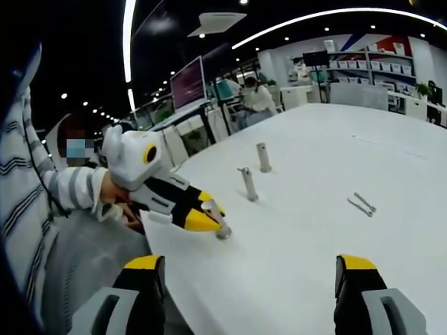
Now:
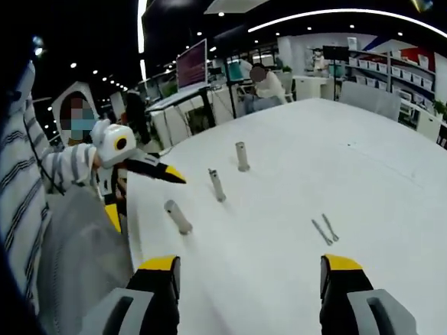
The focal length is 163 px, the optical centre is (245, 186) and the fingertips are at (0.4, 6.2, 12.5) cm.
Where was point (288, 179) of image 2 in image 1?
[312, 171]
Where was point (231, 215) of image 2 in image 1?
[267, 211]
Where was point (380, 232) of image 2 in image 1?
[405, 198]
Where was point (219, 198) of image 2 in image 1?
[251, 198]
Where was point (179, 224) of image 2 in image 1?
[217, 229]
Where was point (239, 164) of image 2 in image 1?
[260, 166]
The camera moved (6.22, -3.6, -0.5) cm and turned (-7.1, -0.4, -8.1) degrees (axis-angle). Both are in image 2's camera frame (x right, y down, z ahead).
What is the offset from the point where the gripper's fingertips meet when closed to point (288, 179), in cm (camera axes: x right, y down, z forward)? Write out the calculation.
In image 1: (312, 171)
Lens distortion: too large to triangulate
Estimated depth ≈ 32.2 cm
Right of the camera ≈ 8.9 cm
Down from the camera ≈ -1.4 cm
Offset = (right, down, depth) − fingertips = (8.9, -1.4, 32.2) − (0.4, 6.2, 12.5) = (8.5, -7.6, 19.7) cm
Between the fingers? no
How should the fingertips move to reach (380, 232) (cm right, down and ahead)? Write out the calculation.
In image 1: (405, 198)
Lens distortion: large, but it has little effect on this depth
With the camera's turn undone = (405, 198) rotated by (7.1, 0.4, 8.1) degrees = (404, 200)
Disparity in y = 200 − 232 = -32 px
Pixels from centre = 200 − 186 = 14 px
Depth = (focal length × move down − pixels from centre × move ahead) / disparity = (163 × (-3.6) − 14 × (-0.5)) / (-32) = (-586.8 − (-7)) / (-32) = -579.8 / (-32) = 18.1 cm
Right of the camera ≈ 21.1 cm
Down from the camera ≈ 7.3 cm
Offset = (right, down, depth) − fingertips = (21.1, 7.3, 18.1) − (0.4, 6.2, 12.5) = (20.7, 1.1, 5.6) cm
Between the fingers? no
